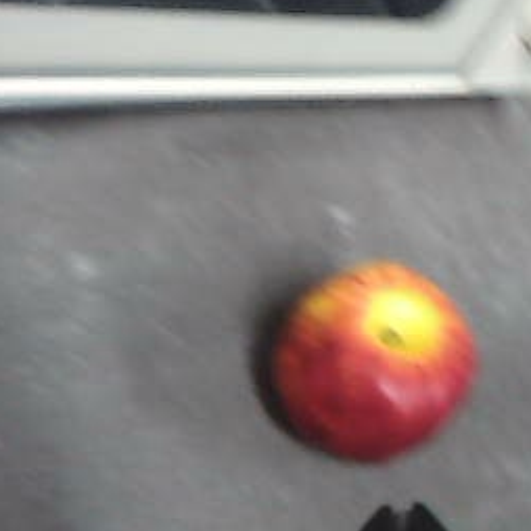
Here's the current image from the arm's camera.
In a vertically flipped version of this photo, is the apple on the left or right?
right

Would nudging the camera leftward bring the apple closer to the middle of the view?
no

